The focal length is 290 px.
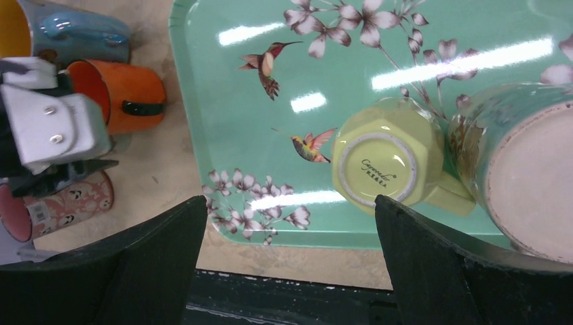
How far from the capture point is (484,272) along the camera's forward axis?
6.4cm

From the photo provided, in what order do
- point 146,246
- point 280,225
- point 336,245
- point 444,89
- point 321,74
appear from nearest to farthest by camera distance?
point 146,246, point 444,89, point 321,74, point 336,245, point 280,225

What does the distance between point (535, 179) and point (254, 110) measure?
26.7 centimetres

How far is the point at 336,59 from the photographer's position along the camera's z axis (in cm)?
28.5

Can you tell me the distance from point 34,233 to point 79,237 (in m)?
0.19

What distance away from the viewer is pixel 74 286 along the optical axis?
61mm

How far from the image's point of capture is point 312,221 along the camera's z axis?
336 millimetres

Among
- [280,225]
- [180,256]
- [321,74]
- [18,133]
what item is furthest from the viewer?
[280,225]

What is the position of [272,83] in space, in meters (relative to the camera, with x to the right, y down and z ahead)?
(-0.021, -0.090, 0.320)

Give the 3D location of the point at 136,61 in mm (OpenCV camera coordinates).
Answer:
(-214, -145, 402)

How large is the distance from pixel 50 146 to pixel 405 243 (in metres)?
0.22

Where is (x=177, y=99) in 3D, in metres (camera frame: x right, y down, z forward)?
(-0.151, -0.089, 0.386)

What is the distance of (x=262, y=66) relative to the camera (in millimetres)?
321

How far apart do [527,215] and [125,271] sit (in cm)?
15.9

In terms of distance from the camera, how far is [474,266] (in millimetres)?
68

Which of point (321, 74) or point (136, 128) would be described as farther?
point (136, 128)

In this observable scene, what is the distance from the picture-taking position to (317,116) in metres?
0.31

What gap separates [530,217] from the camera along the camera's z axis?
0.13 metres

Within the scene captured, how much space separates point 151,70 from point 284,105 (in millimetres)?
199

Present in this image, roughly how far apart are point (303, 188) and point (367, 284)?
129 mm

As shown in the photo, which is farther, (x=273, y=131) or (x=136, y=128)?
(x=136, y=128)

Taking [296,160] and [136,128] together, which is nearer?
[296,160]

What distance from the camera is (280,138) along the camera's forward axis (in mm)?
331
